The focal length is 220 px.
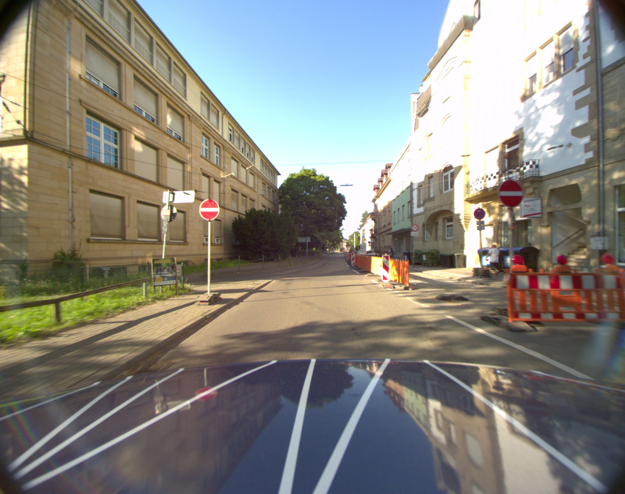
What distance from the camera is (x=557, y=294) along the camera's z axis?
4.16 m

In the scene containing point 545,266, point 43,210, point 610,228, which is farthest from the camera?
point 545,266

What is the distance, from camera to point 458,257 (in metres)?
16.6

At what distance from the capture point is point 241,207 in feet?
91.1

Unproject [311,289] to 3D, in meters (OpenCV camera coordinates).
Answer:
(-0.09, 1.92, 10.58)

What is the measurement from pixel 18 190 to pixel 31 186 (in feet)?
1.59

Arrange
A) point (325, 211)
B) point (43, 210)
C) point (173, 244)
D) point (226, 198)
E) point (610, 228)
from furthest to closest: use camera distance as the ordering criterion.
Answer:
1. point (325, 211)
2. point (226, 198)
3. point (173, 244)
4. point (43, 210)
5. point (610, 228)

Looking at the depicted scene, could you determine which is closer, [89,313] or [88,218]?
[89,313]

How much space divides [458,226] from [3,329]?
20.9m

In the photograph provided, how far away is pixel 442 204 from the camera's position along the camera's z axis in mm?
17621

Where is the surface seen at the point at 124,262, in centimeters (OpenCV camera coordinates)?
(-1099, 75, 1275)

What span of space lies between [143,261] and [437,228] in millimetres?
22733

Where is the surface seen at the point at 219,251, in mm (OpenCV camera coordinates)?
(-9728, 197, 22752)

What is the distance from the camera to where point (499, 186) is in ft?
44.4

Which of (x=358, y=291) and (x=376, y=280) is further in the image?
(x=376, y=280)

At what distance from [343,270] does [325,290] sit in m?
11.3

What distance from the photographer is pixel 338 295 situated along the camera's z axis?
343 inches

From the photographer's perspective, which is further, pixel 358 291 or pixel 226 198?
pixel 226 198

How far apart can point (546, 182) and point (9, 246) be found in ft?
79.6

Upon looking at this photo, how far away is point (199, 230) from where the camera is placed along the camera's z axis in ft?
64.2

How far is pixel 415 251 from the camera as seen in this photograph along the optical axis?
22.9 metres

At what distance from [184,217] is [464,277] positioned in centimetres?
2072

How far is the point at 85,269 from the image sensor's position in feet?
30.7
